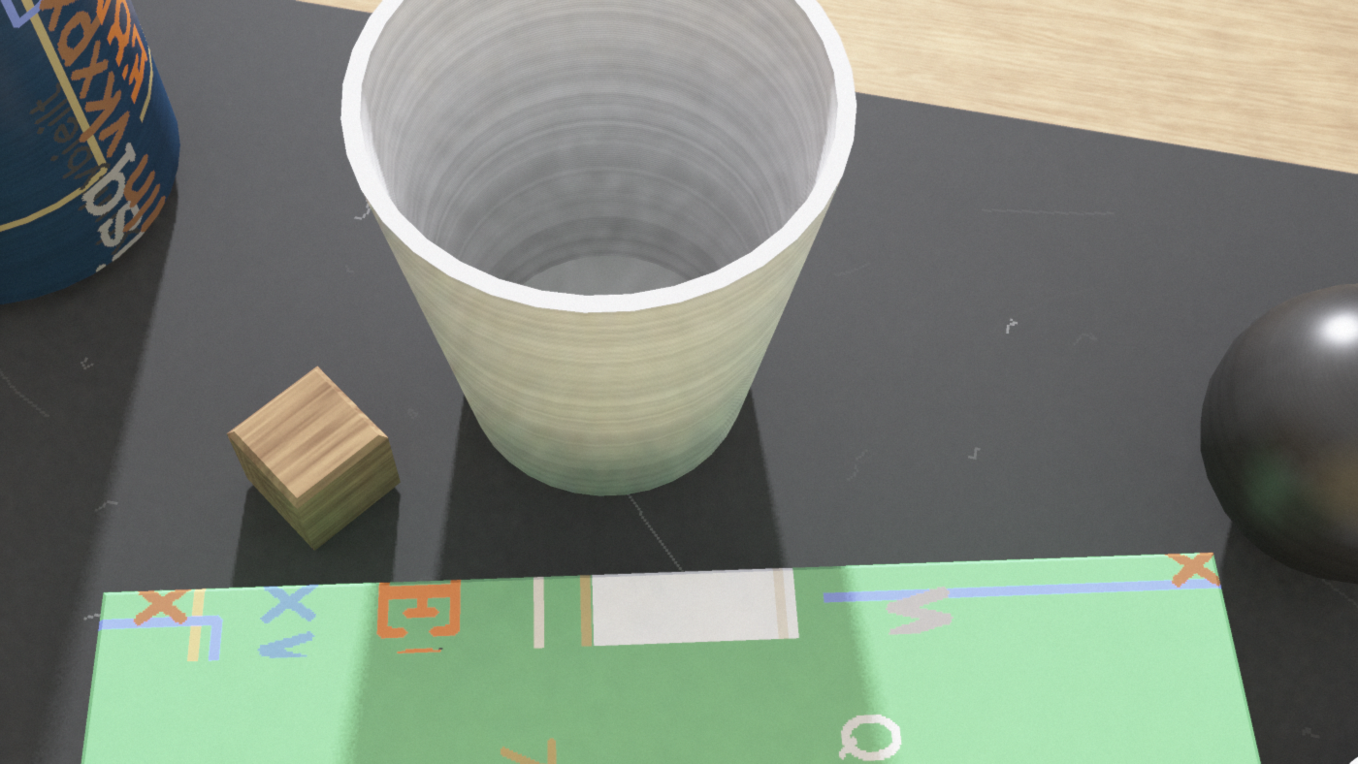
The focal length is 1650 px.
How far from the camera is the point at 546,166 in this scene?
33.2cm

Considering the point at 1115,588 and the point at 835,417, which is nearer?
the point at 1115,588

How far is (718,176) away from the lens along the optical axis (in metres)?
0.326

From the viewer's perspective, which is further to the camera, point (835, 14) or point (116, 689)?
point (835, 14)

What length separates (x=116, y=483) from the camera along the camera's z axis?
333 mm

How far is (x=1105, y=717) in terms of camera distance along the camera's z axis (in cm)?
27.6

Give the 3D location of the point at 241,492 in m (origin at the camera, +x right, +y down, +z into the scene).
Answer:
(-0.088, 0.022, 0.332)

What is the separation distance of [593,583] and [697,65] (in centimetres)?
9.9

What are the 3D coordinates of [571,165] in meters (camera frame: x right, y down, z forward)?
(-0.022, -0.044, 0.334)

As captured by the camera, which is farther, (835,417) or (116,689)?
(835,417)

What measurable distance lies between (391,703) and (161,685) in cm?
3.9

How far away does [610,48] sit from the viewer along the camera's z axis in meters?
0.311

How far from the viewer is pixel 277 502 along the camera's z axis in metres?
0.321

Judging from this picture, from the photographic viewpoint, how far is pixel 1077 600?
28.7cm

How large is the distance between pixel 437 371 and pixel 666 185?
0.062 meters

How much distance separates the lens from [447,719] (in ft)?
0.897

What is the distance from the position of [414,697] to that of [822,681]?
0.068 meters
